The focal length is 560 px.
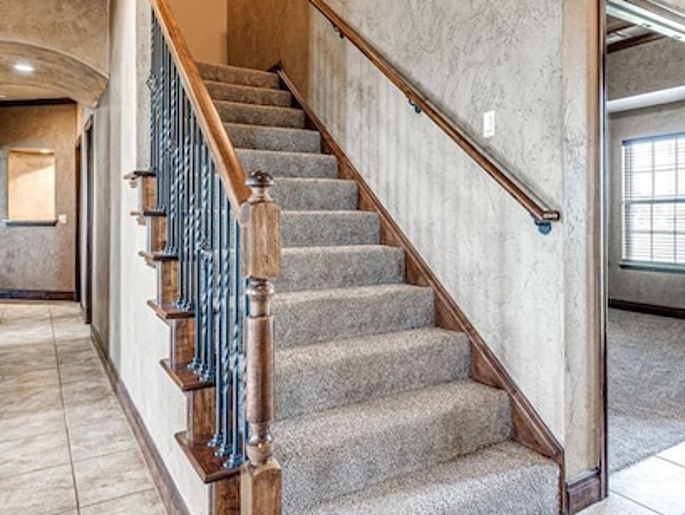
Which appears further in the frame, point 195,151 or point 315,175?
point 315,175

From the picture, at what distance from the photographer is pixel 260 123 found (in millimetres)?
3842

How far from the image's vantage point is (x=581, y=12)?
2.12 m

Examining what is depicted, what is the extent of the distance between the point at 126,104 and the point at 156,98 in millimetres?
548

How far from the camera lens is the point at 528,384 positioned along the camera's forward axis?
7.60ft

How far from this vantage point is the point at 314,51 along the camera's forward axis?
3943mm

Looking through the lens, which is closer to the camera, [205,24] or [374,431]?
[374,431]

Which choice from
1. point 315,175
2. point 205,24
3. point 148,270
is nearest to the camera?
point 148,270

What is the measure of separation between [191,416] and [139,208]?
133 centimetres

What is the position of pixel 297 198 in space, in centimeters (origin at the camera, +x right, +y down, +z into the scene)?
(-25, -34, 323)

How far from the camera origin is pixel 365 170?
11.1 ft

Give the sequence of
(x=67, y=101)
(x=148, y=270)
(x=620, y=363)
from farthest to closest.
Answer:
(x=67, y=101) → (x=620, y=363) → (x=148, y=270)

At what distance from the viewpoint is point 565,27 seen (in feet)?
6.79

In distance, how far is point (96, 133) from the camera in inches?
201

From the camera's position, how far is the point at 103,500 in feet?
8.29

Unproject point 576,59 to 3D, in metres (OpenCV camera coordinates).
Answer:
(0.94, -0.79, 2.11)

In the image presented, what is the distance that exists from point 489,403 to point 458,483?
41 centimetres

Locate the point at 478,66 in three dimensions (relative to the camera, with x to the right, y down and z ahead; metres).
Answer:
(0.63, -0.89, 2.49)

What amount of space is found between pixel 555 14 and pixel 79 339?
17.4 ft

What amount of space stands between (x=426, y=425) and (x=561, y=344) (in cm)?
61

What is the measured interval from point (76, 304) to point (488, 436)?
23.7 feet

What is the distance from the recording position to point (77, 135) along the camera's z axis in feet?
27.0
